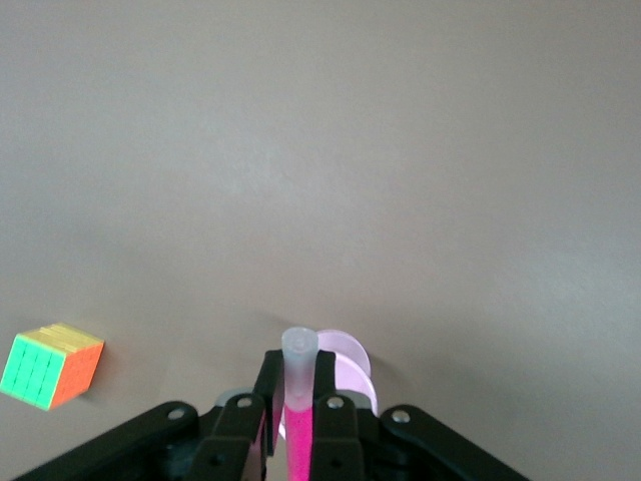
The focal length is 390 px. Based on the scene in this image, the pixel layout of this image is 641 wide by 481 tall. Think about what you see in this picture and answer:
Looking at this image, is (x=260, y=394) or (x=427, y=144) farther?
(x=427, y=144)

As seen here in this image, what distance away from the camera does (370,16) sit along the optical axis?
419mm

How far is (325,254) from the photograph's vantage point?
0.422 metres

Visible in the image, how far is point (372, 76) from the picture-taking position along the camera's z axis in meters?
0.419

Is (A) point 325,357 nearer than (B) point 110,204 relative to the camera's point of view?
Yes

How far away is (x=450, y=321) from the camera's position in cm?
40.9

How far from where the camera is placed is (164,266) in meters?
0.440

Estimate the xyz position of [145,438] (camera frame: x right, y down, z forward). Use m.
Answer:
(-0.046, 0.051, 0.101)

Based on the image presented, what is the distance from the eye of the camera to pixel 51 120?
45.4cm

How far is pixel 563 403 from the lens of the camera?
1.303 feet

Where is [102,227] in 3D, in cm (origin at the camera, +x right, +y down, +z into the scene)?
(-25.5, -1.9, 44.7)

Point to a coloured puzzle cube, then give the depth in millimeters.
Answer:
(51, 364), 389 millimeters

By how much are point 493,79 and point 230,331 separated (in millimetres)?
391

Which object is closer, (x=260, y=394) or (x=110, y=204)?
(x=260, y=394)

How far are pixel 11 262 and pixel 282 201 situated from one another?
33.4 centimetres

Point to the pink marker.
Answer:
[298,421]

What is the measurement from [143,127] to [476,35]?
380 millimetres

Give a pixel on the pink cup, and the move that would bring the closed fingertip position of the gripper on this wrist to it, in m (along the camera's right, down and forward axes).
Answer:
[350,362], offset (0.033, 0.035, 0.159)

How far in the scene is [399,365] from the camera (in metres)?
0.414

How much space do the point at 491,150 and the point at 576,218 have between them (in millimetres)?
111
